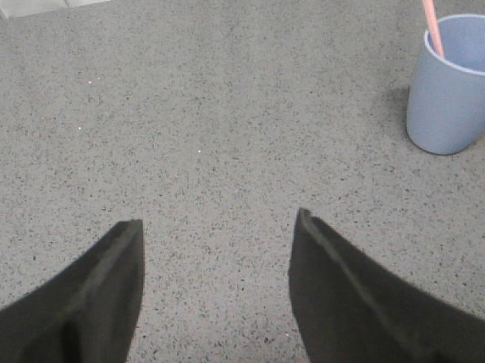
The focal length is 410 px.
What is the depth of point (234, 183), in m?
0.38
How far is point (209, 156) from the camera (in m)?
0.40
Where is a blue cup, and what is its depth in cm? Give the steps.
Position in the image: (446, 103)
Edge pixels: (445, 17), (445, 154)
Apparent size = 154 - 17 = 137 px
Physical size: about 11.8 cm
Distance from the camera = focal length * physical size / apparent size = 410 * 11.8 / 137 = 35.3 cm
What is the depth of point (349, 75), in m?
0.46
